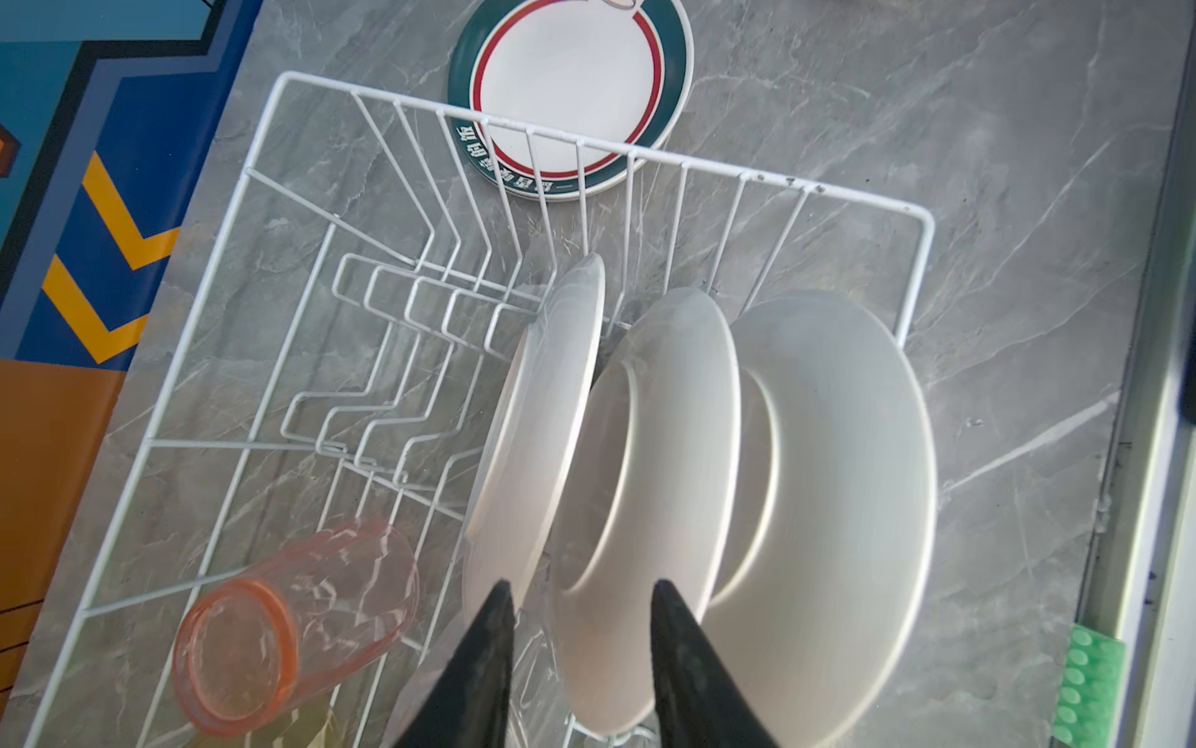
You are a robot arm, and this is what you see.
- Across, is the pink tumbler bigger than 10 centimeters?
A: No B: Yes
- A
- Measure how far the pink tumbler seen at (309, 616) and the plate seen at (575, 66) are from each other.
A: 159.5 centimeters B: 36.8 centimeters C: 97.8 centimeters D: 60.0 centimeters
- B
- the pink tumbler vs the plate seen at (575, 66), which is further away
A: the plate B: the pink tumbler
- A
